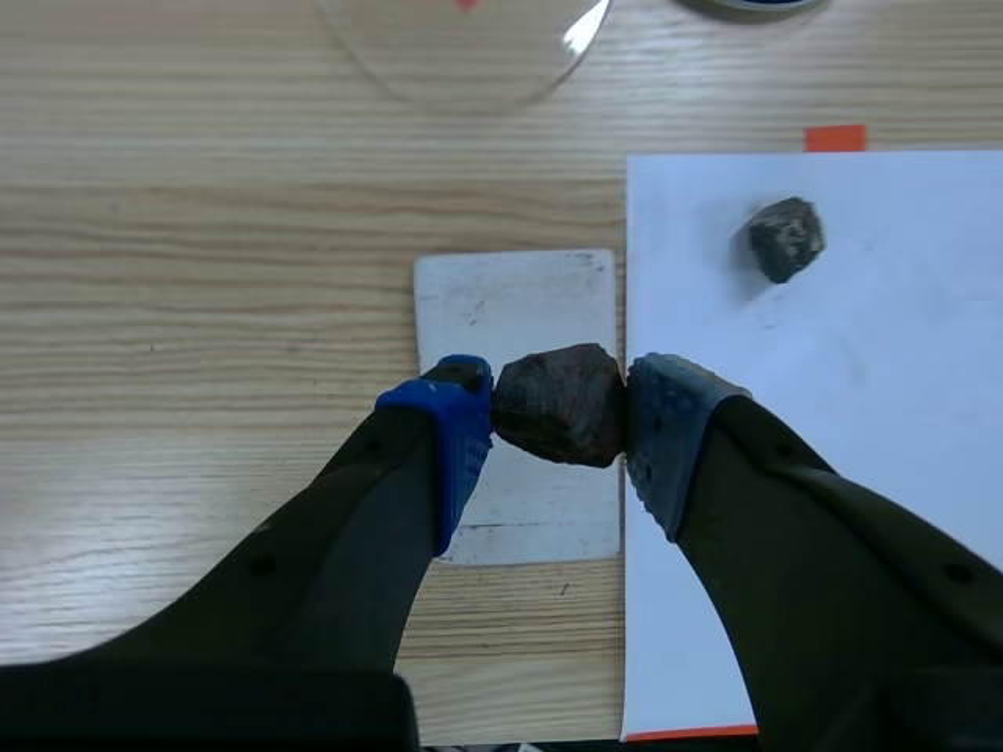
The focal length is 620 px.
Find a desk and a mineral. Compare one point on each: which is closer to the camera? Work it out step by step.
Desk: at (190, 315), depth ≈ 20.3 cm
Mineral: at (561, 401), depth ≈ 13.2 cm
Comparison: 13.2 < 20.3
Answer: mineral
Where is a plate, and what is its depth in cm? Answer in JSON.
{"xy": [513, 306], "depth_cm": 19.2}
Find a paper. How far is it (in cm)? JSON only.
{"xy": [878, 315], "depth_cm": 20.7}
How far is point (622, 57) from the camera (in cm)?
19.3
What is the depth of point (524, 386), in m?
0.134
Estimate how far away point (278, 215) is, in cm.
19.9
